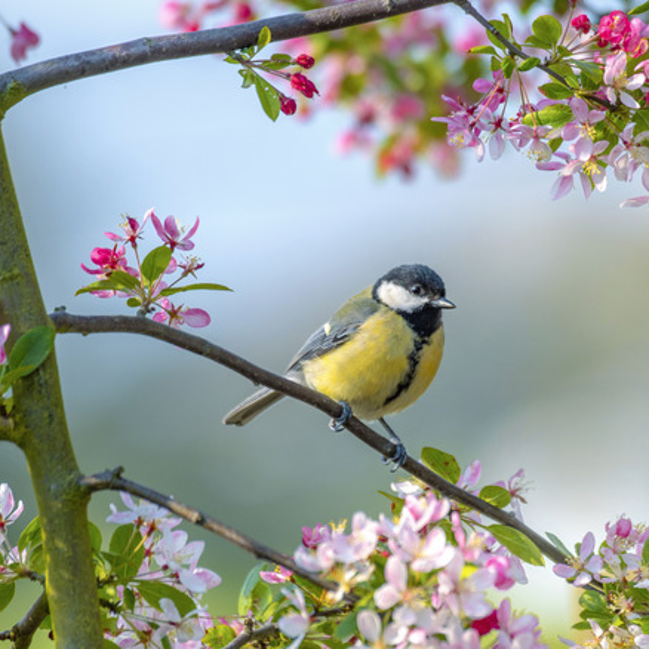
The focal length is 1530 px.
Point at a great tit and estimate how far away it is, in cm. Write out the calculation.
Pixel: (369, 353)
Endpoints: (230, 424), (443, 297)
Size in the image = sqrt((443 - 230)^2 + (424 - 297)^2) = 248 px
Real size ≈ 12.0 cm
Distance = focal length * real size / size in the image = 1530 * 12.0 / 248 = 74.0 cm
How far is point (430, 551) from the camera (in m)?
0.450
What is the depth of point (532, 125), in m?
0.545
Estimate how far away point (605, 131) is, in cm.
54.4
